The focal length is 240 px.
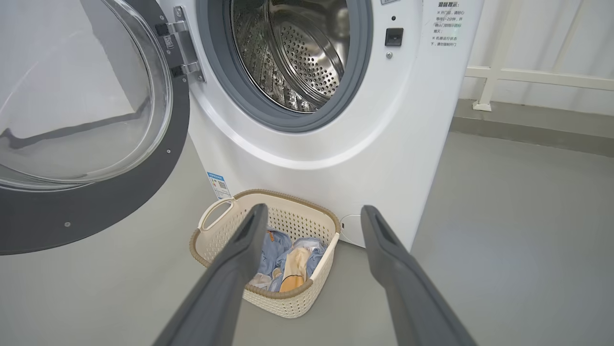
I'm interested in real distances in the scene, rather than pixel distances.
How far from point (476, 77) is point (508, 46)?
0.147m

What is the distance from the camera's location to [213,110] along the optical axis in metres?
0.533

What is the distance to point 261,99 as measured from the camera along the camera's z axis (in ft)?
1.685

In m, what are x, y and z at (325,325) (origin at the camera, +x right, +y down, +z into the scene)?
(0.036, 0.290, 0.444)

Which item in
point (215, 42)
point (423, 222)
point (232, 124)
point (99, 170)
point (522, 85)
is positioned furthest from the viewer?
point (522, 85)

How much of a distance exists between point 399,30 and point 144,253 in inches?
29.40

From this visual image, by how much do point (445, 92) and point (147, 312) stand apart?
67.8cm

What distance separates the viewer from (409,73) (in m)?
0.312

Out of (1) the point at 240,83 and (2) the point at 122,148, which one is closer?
(2) the point at 122,148

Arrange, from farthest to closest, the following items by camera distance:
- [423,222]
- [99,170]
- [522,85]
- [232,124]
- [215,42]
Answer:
[522,85], [423,222], [232,124], [215,42], [99,170]

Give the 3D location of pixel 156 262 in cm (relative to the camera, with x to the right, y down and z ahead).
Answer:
(-38.2, 22.9, 59.3)

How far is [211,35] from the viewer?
0.429 metres

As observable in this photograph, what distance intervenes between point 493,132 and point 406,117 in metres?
0.830

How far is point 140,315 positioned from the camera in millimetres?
484

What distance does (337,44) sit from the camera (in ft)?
1.993

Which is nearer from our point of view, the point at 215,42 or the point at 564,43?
the point at 215,42

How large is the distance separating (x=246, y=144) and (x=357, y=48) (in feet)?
1.049

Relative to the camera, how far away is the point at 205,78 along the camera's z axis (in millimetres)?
491

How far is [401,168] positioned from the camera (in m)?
0.384

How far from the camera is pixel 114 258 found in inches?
23.94

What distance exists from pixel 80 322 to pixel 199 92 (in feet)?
1.832

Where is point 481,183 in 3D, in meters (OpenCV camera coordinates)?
(0.546, 0.035, 0.727)

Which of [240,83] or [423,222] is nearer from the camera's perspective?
[240,83]
